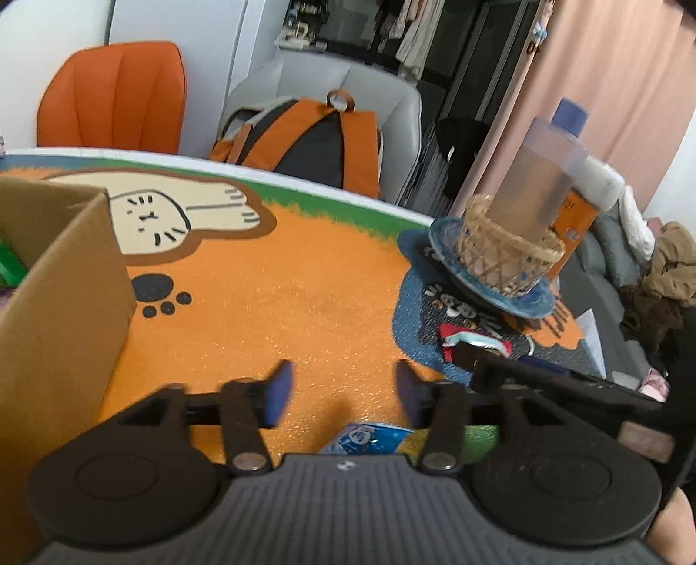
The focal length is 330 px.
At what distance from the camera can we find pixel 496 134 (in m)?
1.255

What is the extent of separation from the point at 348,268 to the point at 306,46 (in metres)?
1.805

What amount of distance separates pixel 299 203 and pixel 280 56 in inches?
22.63

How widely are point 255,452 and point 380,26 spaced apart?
10.275ft

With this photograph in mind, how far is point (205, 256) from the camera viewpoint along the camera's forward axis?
0.822 feet

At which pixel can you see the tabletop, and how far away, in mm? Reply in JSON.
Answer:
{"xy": [283, 304], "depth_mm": 238}

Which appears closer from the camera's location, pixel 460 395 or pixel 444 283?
pixel 460 395

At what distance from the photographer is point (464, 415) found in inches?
3.07

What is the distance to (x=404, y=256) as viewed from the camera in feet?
1.096

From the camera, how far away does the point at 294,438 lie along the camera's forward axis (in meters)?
0.166

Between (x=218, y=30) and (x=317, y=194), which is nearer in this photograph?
(x=317, y=194)

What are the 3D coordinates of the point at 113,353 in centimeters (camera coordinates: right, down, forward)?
(-12.0, 3.3, 13.4)

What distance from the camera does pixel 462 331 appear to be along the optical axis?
26.4 cm

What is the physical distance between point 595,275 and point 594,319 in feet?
1.095

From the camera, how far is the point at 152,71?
0.634 m

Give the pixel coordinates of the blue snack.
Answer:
(370, 439)

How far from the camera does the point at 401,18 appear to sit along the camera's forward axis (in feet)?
5.298

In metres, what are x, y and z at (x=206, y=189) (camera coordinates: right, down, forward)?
(-0.157, -0.114, 0.330)
